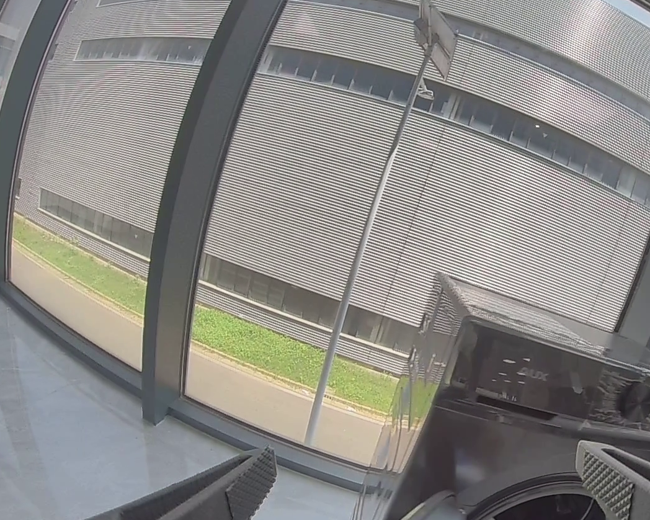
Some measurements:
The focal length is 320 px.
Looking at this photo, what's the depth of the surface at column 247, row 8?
0.871 m
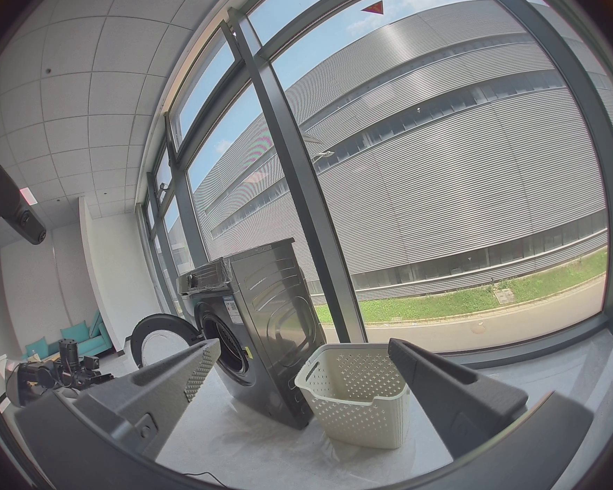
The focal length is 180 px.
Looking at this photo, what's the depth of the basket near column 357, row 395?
0.674 m
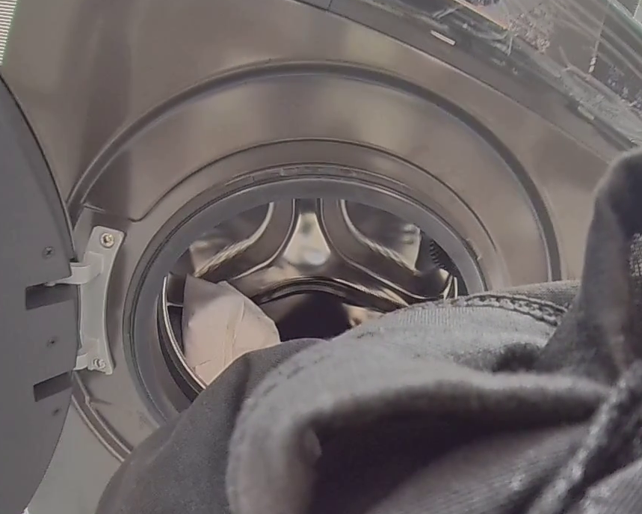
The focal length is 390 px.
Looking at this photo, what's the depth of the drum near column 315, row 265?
0.586 m
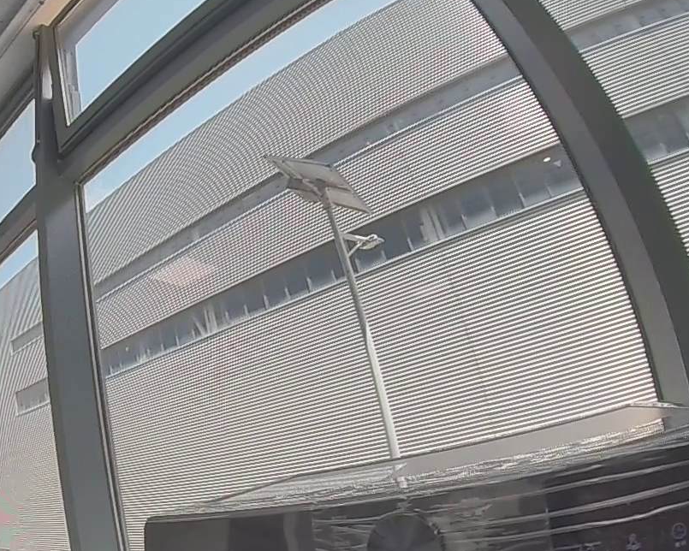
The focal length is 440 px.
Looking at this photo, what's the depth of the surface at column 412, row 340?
0.931 m
